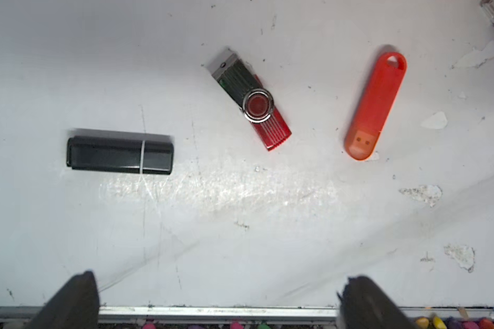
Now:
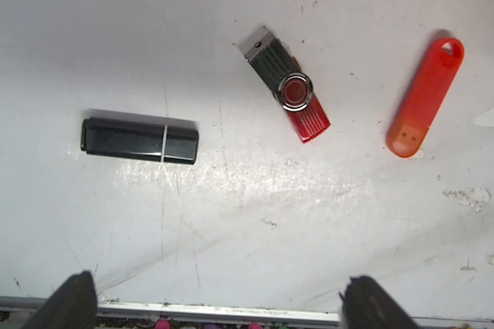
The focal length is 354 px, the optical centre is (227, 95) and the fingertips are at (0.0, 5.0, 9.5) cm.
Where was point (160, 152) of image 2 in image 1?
[139, 164]
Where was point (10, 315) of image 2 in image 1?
[4, 325]
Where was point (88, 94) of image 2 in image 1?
[71, 114]
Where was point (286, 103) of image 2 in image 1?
[250, 116]
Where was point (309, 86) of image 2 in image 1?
[271, 100]
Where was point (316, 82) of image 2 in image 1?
[277, 96]
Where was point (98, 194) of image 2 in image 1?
[83, 206]
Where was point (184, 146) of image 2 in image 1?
[161, 159]
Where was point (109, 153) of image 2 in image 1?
[93, 167]
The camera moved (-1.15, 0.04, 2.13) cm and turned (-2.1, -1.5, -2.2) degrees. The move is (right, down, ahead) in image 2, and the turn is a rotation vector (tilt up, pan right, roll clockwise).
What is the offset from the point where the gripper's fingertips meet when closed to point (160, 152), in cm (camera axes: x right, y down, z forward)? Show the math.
In image 1: (139, 164)
Lens distortion: small
Without the rotation = (139, 164) rotated by (2.1, 1.5, 2.2) degrees = (147, 147)
Disparity in x = 147 − 160 = -13 px
Pixels from centre = 147 − 227 = -80 px
Depth = (focal length × move right − pixels from centre × move ahead) / disparity = (354 × (-1.15) − (-80) × 2.13) / (-13) = (-407.1 − (-170.4)) / (-13) = -236.7 / (-13) = 18.2 cm
Right of the camera ≈ -3.5 cm
Down from the camera ≈ 2.7 cm
Offset = (right, down, depth) − fingertips = (-3.5, 2.7, 18.2) − (0.0, 5.0, 9.5) = (-3.5, -2.3, 8.7) cm
Between the fingers? no
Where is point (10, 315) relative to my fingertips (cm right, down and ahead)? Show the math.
In image 1: (4, 325)
Lens distortion: small
Without the rotation = (4, 325) rotated by (2.1, 1.5, 2.2) degrees = (13, 295)
Disparity in y = 295 − 315 = -20 px
Pixels from centre = 295 − 95 = 200 px
Depth = (focal length × move down − pixels from centre × move ahead) / disparity = (354 × 0.04 − 200 × 2.13) / (-20) = (14.16 − 426) / (-20) = -411.84 / (-20) = 20.6 cm
Right of the camera ≈ -12.7 cm
Down from the camera ≈ 12.0 cm
Offset = (right, down, depth) − fingertips = (-12.7, 12.0, 20.6) − (0.0, 5.0, 9.5) = (-12.7, 7.0, 11.1) cm
Between the fingers? no
